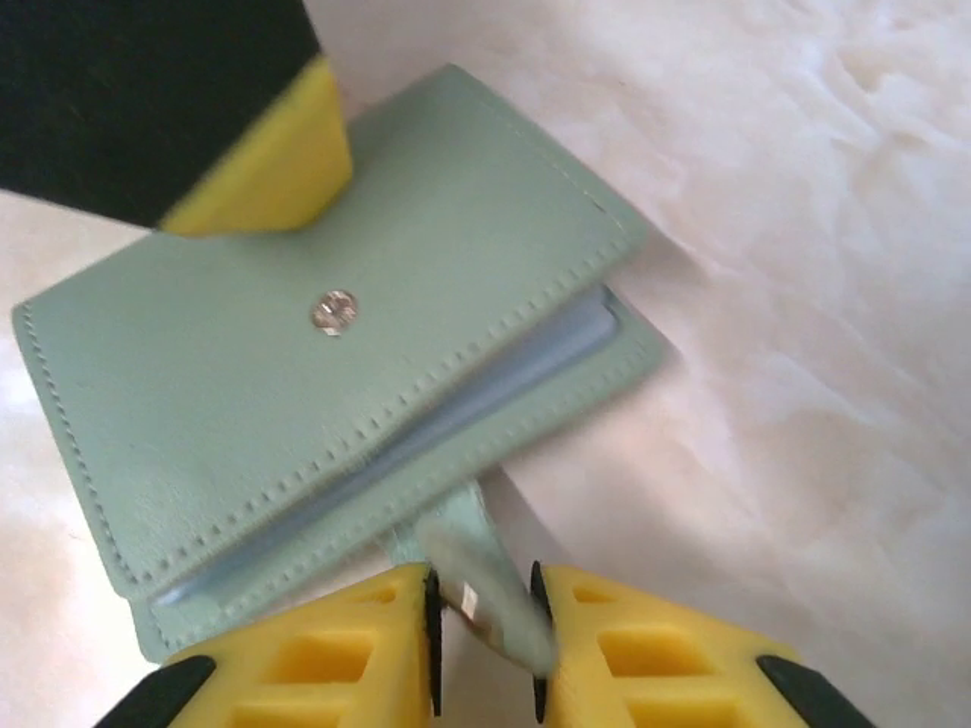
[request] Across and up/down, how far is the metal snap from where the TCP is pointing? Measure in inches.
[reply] left: 1.1 inches, up: 1.4 inches
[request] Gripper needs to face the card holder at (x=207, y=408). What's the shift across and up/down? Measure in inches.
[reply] left: 1.9 inches, up: 0.9 inches
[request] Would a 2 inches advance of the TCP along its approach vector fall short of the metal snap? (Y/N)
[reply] N
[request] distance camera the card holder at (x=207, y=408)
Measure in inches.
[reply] 4.0 inches
